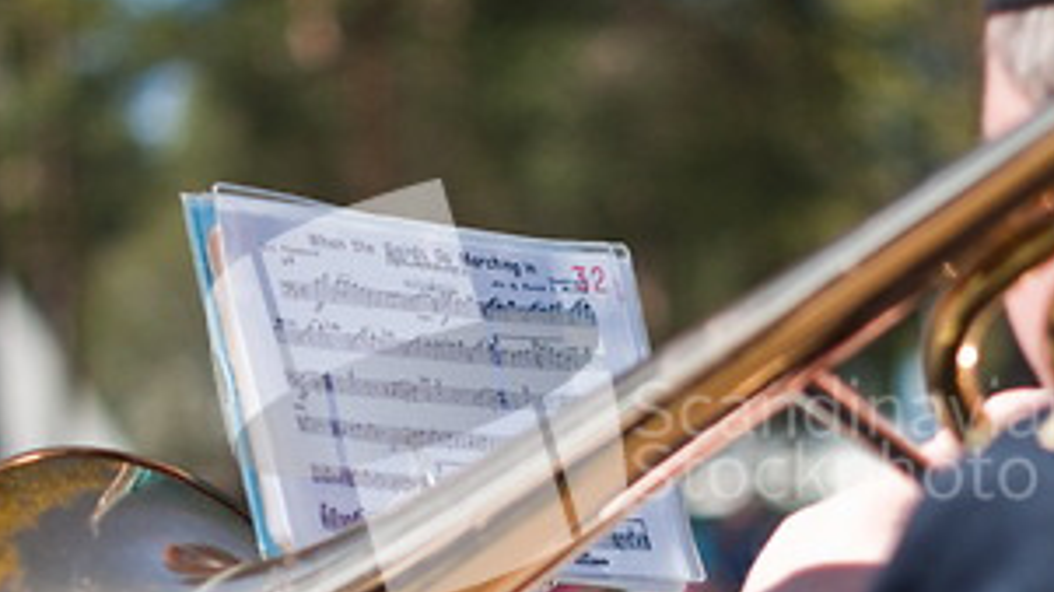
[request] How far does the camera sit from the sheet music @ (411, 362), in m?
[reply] 0.916m.
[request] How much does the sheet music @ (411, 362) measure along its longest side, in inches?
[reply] 7.3in.
